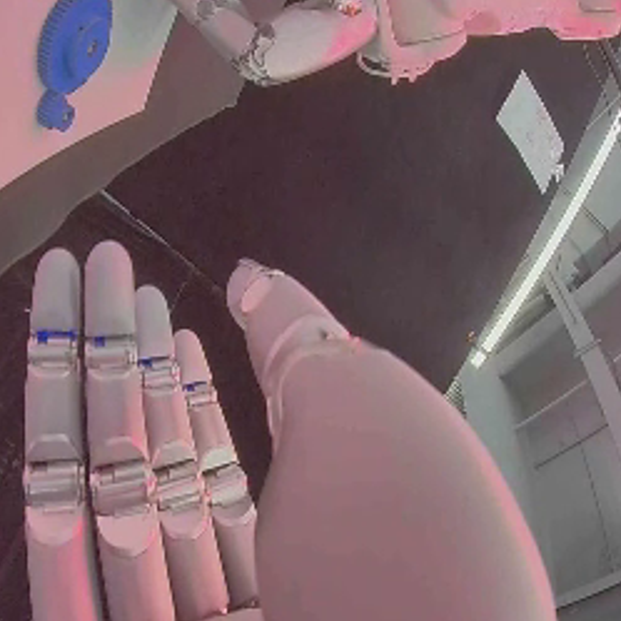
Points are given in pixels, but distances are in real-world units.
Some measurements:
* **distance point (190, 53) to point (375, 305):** 80.9 cm.
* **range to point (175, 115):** 44.3 cm.
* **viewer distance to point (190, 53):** 37.4 cm.
